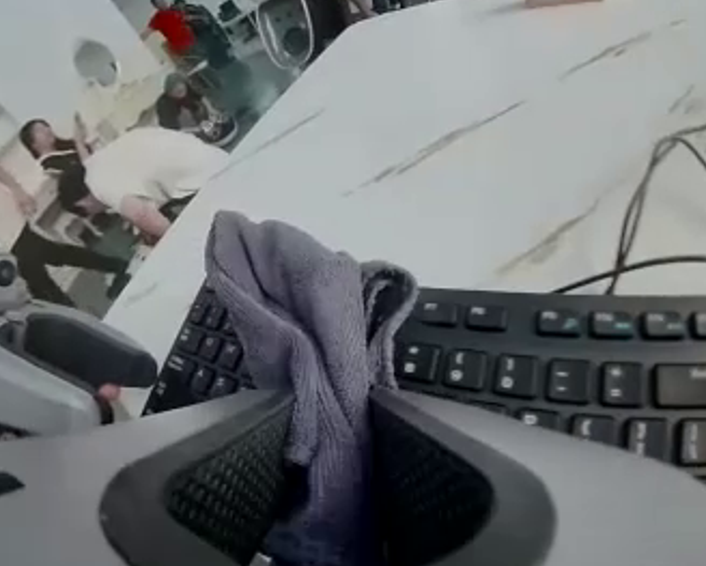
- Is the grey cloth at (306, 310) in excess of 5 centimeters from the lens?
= Yes
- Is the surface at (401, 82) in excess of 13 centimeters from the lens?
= Yes
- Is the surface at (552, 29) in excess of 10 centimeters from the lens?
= Yes
